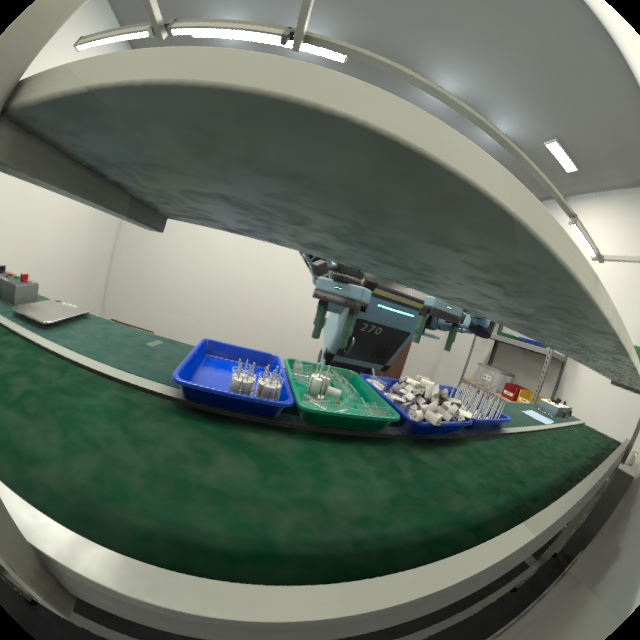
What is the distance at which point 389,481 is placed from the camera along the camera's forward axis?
1.065 ft

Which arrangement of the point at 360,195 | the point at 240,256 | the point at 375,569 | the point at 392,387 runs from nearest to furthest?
the point at 360,195
the point at 375,569
the point at 392,387
the point at 240,256

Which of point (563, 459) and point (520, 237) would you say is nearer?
point (520, 237)

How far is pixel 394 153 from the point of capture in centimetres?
6.0

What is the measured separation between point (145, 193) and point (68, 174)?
0.079 meters

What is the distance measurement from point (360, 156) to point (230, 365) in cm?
60.6

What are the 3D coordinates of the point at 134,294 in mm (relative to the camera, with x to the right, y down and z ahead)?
(-2058, -283, 2344)

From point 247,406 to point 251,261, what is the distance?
2377 mm

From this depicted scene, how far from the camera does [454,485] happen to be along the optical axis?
1.072ft

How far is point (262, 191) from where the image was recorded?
0.122 meters

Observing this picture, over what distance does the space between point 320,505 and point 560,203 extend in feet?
4.542

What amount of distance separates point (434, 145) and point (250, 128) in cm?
5.5

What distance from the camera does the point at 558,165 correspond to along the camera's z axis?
125.1 cm

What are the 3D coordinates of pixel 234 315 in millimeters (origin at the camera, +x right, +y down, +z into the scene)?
(-903, -48, 2626)

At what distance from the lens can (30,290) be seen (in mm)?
410

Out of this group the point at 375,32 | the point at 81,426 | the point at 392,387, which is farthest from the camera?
the point at 375,32

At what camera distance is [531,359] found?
6.061ft

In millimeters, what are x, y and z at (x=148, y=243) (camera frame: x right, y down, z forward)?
(-1868, -833, 2298)

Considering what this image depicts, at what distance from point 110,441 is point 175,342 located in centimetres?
44.6

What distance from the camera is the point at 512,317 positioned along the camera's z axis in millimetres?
268

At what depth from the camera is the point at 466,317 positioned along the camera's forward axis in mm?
875

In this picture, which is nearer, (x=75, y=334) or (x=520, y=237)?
(x=520, y=237)

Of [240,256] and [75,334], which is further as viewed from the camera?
[240,256]
